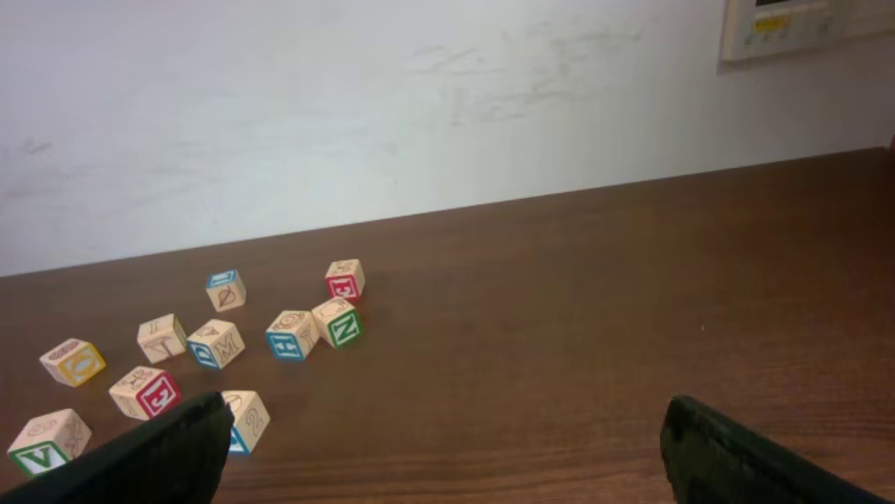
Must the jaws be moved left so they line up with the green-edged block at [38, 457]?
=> yep
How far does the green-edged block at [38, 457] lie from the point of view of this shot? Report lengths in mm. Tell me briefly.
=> I'd say 321mm.
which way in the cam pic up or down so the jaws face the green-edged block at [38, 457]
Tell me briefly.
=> Head down to aim at the green-edged block at [38, 457].
